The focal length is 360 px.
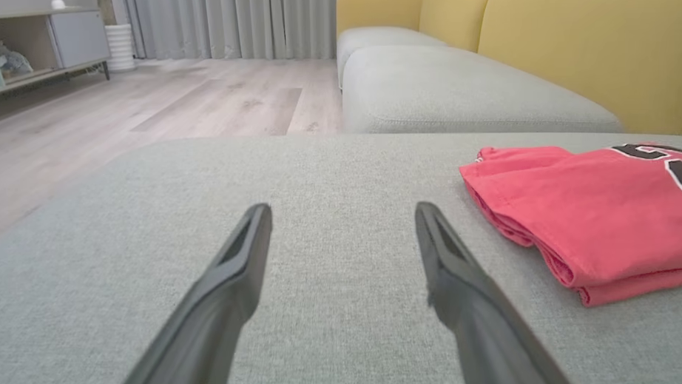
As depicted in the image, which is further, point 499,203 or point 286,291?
point 499,203

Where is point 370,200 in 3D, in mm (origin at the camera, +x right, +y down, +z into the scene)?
(26, 7, 317)

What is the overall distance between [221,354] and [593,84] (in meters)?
1.082

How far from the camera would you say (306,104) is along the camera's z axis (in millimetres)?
2068

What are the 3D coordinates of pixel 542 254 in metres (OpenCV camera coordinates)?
(0.141, 0.044, 0.251)

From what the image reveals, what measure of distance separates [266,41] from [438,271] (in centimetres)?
388.5

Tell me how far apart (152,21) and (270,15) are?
1.166 meters

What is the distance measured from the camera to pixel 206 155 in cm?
42.9

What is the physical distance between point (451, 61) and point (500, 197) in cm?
93.4

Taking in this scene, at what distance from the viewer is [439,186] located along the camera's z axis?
0.334 metres

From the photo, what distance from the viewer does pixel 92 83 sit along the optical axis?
8.368 feet

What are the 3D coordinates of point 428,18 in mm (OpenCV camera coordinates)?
(591, -1170, 2396)

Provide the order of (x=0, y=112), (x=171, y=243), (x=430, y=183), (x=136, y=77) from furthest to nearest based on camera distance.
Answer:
(x=136, y=77)
(x=0, y=112)
(x=430, y=183)
(x=171, y=243)

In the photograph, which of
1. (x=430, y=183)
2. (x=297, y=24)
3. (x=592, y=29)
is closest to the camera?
(x=430, y=183)

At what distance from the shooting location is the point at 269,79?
2.676 metres

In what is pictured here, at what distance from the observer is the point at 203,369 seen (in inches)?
2.42

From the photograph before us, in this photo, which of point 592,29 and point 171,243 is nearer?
point 171,243

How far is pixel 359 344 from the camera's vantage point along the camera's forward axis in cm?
19.8

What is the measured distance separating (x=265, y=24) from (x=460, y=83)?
10.439ft

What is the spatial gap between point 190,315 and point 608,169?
0.315 m

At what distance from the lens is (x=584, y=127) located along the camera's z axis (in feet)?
2.291

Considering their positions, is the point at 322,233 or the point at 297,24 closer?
the point at 322,233

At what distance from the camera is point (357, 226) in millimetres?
282
